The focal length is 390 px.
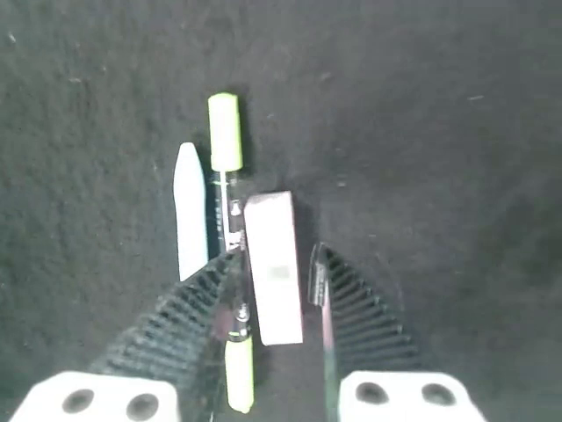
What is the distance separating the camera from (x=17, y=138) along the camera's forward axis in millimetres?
153

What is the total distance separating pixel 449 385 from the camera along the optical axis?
3.05 inches

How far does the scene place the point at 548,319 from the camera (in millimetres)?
173

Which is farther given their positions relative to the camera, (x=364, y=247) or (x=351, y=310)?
(x=364, y=247)

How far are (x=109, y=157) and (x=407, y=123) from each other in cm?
11.5

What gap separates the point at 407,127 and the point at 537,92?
4.6 centimetres

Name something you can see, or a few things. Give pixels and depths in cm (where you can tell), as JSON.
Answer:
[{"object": "green marker", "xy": [224, 132], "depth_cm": 14.3}, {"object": "white block", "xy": [274, 268]}, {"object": "white pen", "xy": [190, 212], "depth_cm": 15.3}]

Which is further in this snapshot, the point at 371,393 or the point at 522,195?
the point at 522,195

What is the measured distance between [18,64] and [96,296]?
3.86 inches

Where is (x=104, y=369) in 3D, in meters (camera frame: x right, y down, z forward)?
(-0.038, 0.033, 0.082)

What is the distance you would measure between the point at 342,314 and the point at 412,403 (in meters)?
0.030

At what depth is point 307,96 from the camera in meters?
0.145

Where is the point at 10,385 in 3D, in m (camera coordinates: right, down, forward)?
(-0.139, 0.087, 0.197)

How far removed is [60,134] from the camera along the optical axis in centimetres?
15.2

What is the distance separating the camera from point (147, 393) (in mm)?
74

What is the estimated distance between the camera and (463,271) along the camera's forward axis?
0.546 ft

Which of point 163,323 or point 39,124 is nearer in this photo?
point 163,323

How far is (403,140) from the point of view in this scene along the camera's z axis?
5.86 inches
